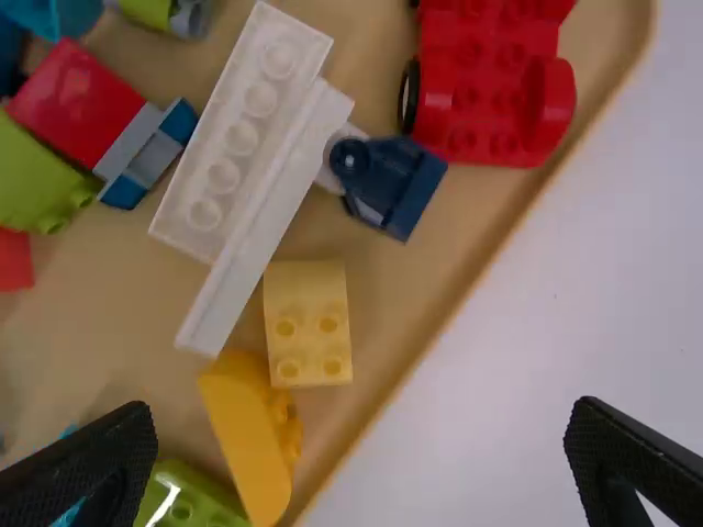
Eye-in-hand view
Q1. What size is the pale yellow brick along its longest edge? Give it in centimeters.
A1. 4.9 centimetres

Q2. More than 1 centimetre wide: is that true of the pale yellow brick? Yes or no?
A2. yes

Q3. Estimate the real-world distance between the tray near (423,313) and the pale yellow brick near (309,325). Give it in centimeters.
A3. 5.1 centimetres

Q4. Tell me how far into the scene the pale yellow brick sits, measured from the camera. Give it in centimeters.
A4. 16.4 centimetres

